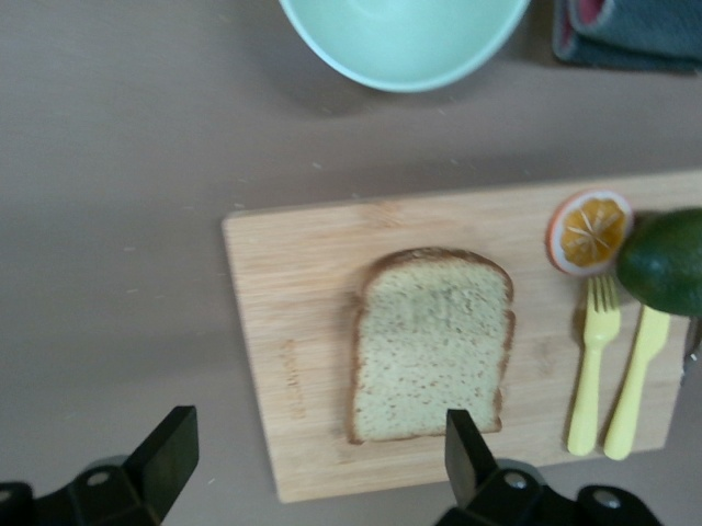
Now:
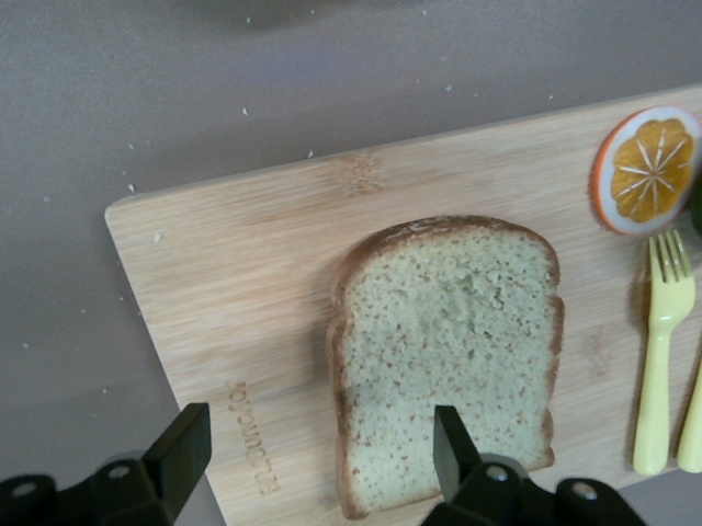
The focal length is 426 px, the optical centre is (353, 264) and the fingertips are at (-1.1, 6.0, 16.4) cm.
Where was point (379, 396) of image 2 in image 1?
[380, 361]
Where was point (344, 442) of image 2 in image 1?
[353, 388]
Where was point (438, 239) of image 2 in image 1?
[430, 263]
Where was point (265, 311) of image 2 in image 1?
[313, 295]
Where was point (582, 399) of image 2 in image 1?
[531, 389]
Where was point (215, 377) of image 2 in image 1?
[275, 333]
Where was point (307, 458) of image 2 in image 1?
[327, 398]
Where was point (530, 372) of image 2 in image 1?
[487, 360]
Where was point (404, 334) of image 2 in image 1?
[401, 322]
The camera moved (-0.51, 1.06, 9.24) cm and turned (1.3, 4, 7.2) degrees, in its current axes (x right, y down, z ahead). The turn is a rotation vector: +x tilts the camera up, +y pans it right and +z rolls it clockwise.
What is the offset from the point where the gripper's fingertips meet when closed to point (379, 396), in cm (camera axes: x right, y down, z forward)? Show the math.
In image 1: (380, 361)
Lens distortion: small
Corrected for the turn = (380, 361) rotated by (-1.3, -4, -7.2) degrees = (363, 369)
Parallax in y = 369 - 396 = -27 px
Pixels from centre = 369 - 264 = 105 px
Depth = (focal length · move down - pixels from centre · move ahead) / parallax = (426 · 1.06 - 105 · 9.24) / (-27) = (451.56 - 970.2) / (-27) = -518.64 / (-27) = 19.2 cm
Right of the camera = (x - centre x) · depth / focal length = (379 - 353) · 19.2 / 426 = 1.2 cm
Down from the camera = (y - centre y) · depth / focal length = (396 - 264) · 19.2 / 426 = 5.9 cm
Offset = (right, down, depth) - fingertips = (1.2, 5.9, 19.2) - (-1.1, 6.0, 16.4) = (2.3, -0.1, 2.8) cm
Between the fingers? no
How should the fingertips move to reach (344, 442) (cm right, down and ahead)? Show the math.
In image 1: (353, 388)
Lens distortion: small
Corrected for the turn = (353, 388) rotated by (-1.3, -4, -7.2) degrees = (339, 400)
Parallax in y = 400 - 442 = -42 px
Pixels from centre = 400 - 264 = 136 px
Depth = (focal length · move down - pixels from centre · move ahead) / parallax = (426 · 1.06 - 136 · 9.24) / (-42) = (451.56 - 1256.64) / (-42) = -805.08 / (-42) = 19.2 cm
Right of the camera = (x - centre x) · depth / focal length = (344 - 353) · 19.2 / 426 = -0.4 cm
Down from the camera = (y - centre y) · depth / focal length = (442 - 264) · 19.2 / 426 = 8.0 cm
Offset = (right, down, depth) - fingertips = (-0.4, 8.0, 19.2) - (-1.1, 6.0, 16.4) = (0.7, 2.0, 2.8) cm
Between the fingers? no
